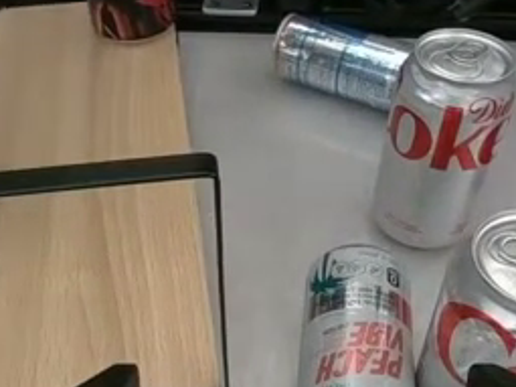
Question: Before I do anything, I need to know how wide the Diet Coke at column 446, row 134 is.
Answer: 6.0cm

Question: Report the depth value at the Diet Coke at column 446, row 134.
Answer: 34.5cm

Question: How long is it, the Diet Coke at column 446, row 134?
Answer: 12.8cm

